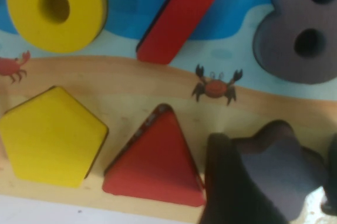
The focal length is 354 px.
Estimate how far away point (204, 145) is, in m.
0.124
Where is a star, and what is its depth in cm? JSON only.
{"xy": [290, 175], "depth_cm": 11.5}
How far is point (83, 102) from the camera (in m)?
0.122
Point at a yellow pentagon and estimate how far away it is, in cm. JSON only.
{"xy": [52, 136], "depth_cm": 12.1}
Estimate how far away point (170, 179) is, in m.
0.124
